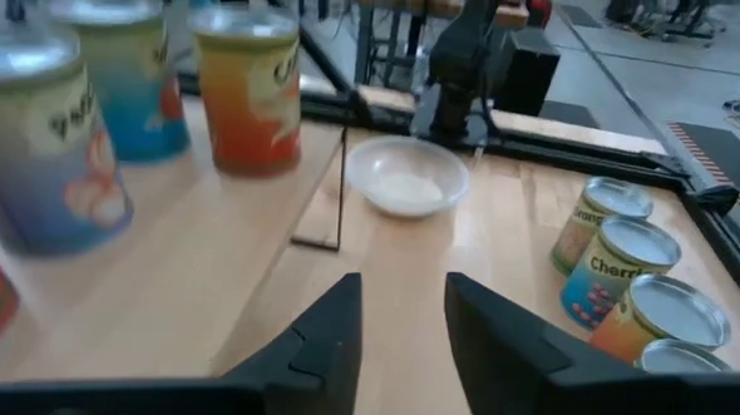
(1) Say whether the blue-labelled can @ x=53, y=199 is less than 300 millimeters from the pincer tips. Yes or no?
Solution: Yes
